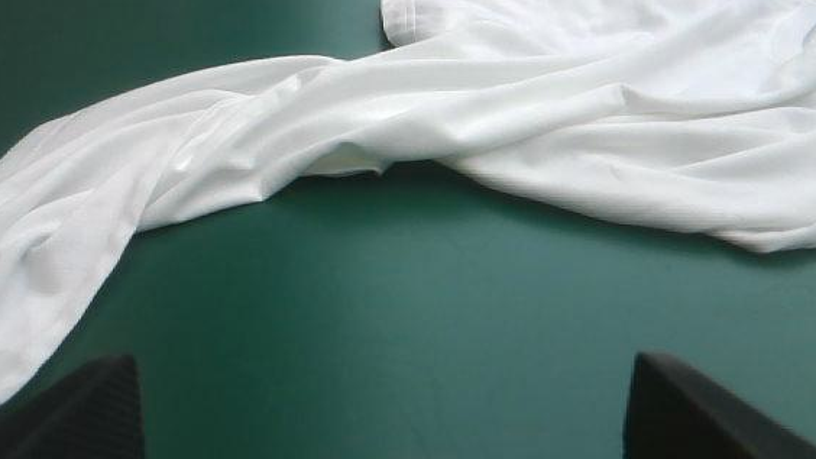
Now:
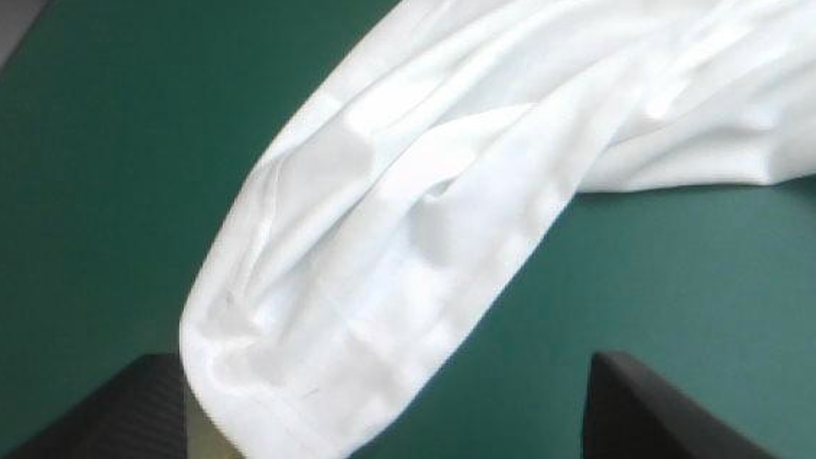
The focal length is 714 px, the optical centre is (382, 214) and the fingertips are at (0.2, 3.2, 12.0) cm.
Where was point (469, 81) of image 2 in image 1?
[55, 178]
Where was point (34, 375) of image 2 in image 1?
out of view
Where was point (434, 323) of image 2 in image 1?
[53, 324]
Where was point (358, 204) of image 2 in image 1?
out of view
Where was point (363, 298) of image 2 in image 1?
out of view
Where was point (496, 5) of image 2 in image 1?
[70, 139]
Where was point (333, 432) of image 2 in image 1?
out of view
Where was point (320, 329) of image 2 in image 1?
out of view
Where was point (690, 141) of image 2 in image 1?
[205, 181]
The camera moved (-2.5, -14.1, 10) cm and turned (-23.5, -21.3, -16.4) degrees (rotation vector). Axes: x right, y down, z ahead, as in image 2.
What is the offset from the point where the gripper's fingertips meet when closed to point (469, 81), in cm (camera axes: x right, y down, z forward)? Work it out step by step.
In image 1: (55, 178)
Lens distortion: small
Corrected for the turn = (55, 178) rotated by (23.5, 21.3, 16.4) degrees = (386, -181)
Disparity in y = -181 − 81 = -262 px
Pixels from centre = -181 − 214 = -395 px
Depth = (focal length × move down − pixels from centre × move ahead) / disparity = (714 × (-14.1) − (-395) × 10) / (-262) = (-10067.4 − (-3950)) / (-262) = -6117.4 / (-262) = 23.3 cm
Right of the camera = (x − centre x) × depth / focal length = (469 − 382) × 23.3 / 714 = 2.8 cm
Down from the camera = (y − centre y) × depth / focal length = (81 − 214) × 23.3 / 714 = -4.3 cm
From the fingertips = (right, down, depth) − fingertips = (2.8, -4.3, 23.3) − (0.2, 3.2, 12.0) = (2.6, -7.5, 11.3) cm
Would the fingertips close on that exact spot? no
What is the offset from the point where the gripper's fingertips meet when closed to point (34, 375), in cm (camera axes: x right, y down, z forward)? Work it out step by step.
In image 1: out of view, so can't triangulate
Estimated depth ≈ 22.9 cm
Right of the camera ≈ -11.0 cm
Down from the camera ≈ 5.1 cm
From the fingertips = (right, down, depth) − fingertips = (-11.0, 5.1, 22.9) − (0.2, 3.2, 12.0) = (-11.2, 1.9, 10.9) cm
Would the fingertips close on that exact spot? no
